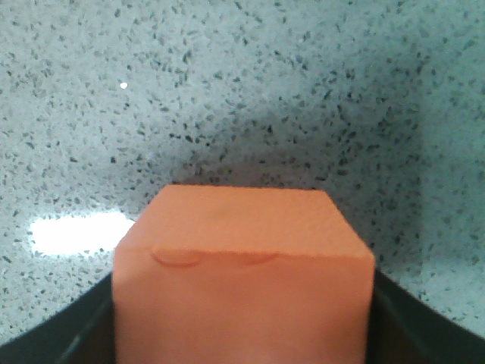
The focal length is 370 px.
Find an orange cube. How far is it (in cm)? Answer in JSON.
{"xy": [231, 274], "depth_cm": 8.5}
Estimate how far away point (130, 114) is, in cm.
13.9
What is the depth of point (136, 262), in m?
0.085
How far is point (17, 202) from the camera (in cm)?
14.5
